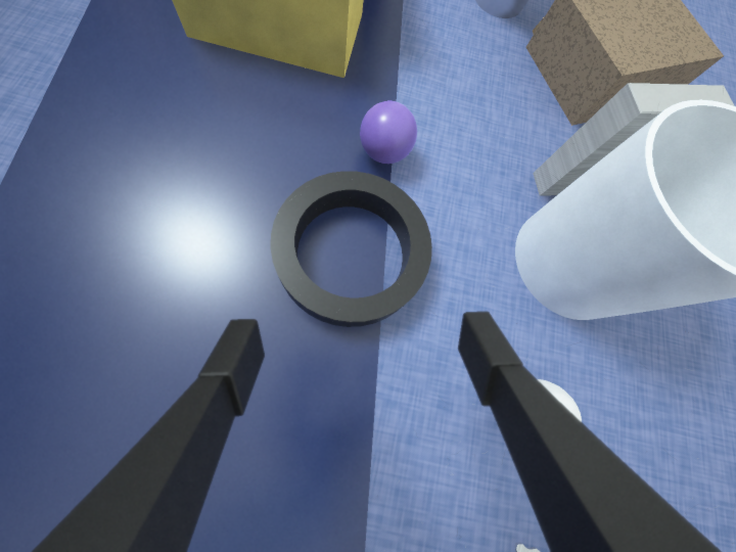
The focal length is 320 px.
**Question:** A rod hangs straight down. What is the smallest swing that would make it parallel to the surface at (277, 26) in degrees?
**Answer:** 0

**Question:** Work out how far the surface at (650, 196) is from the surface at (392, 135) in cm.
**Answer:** 14.8

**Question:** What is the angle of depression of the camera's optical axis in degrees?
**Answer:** 72

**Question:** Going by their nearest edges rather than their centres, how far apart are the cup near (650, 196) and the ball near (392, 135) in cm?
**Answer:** 10.5

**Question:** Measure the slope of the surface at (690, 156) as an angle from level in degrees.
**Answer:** 89

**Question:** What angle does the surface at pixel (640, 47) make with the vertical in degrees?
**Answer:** 90

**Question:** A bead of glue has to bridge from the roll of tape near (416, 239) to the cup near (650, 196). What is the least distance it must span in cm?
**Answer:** 7.5

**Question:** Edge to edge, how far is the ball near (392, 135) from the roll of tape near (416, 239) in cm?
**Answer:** 1.9

